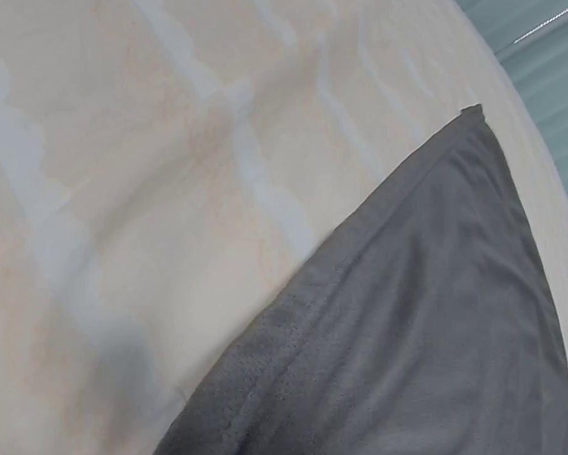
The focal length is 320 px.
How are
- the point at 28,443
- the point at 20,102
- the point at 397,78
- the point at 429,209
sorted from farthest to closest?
the point at 397,78
the point at 429,209
the point at 20,102
the point at 28,443

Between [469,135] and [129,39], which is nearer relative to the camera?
[129,39]

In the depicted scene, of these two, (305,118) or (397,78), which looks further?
(397,78)

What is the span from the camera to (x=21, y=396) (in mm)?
56

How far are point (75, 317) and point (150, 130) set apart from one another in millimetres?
67

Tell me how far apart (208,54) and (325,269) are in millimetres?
104

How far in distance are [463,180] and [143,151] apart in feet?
0.71

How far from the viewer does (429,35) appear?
0.39 metres

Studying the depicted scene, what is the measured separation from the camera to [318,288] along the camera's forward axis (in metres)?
0.12

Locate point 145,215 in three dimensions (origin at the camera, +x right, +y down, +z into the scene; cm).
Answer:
(-4.1, -0.5, 9.3)

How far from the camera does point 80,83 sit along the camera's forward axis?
96 millimetres

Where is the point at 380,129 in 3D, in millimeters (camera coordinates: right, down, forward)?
(58, -60, 198)

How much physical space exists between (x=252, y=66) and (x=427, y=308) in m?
0.14

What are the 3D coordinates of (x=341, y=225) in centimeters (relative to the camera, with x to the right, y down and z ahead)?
(2.5, -0.1, 14.1)

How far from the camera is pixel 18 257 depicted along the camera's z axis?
2.66 inches

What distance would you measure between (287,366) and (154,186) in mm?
71

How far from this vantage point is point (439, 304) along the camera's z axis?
16.3cm

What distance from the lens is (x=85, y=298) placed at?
0.07 m

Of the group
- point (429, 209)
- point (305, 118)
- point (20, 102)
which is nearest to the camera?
point (20, 102)

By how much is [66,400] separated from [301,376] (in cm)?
7.3

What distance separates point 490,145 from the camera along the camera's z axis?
0.29 m

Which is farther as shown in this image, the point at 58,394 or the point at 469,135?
the point at 469,135

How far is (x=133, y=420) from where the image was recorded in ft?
0.23
